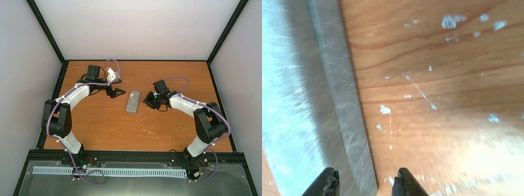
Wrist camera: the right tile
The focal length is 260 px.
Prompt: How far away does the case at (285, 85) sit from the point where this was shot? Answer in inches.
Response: Estimated at 4.5 in.

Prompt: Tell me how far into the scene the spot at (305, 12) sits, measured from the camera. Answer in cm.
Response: About 10.7 cm.

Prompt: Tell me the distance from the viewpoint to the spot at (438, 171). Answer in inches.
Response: Around 5.1 in.

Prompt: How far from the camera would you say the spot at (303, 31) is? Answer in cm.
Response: The camera is 10.8 cm from the spot at (303, 31).

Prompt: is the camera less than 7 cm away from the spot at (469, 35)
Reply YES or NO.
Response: NO

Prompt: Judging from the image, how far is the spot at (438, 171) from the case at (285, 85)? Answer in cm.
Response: Around 8.4 cm.

